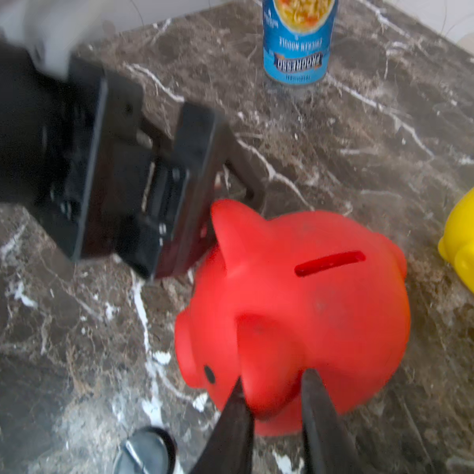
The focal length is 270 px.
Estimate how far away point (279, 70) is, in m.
0.324
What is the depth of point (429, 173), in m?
0.279
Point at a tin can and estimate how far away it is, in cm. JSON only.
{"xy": [297, 22], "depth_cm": 27.7}
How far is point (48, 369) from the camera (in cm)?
18.1
